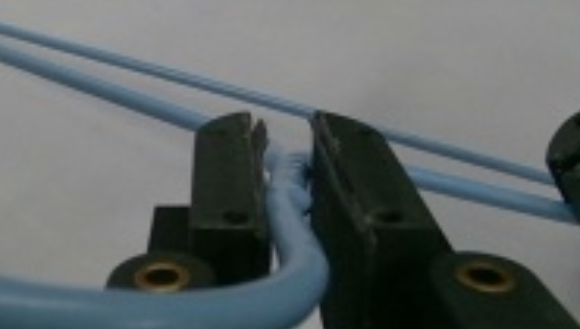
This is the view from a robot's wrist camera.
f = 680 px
What is the depth value of pixel 302,142? 248 mm
What is the Euclidean distance between pixel 264,198 and pixel 302,142? 158 mm
Does the camera see pixel 503,130 at a greater distance than pixel 264,198? True or false? true
